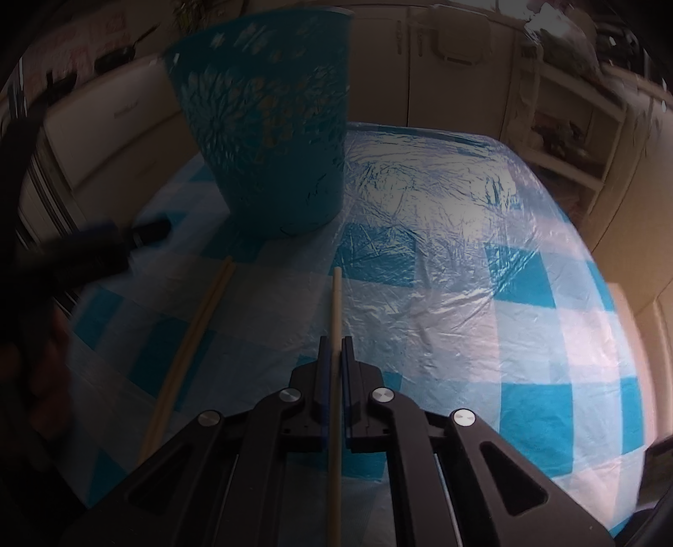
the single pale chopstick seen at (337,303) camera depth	14.6 cm
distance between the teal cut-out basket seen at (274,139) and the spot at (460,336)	15.2 cm
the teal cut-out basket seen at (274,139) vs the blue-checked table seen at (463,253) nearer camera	the teal cut-out basket
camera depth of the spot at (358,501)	8.1 cm
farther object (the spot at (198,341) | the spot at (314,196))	the spot at (314,196)
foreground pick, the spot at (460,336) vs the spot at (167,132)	the spot at (460,336)
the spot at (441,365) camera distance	12.1 cm
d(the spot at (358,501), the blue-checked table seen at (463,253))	16.7 cm
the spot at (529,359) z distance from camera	11.3 cm
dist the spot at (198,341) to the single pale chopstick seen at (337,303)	8.7 cm
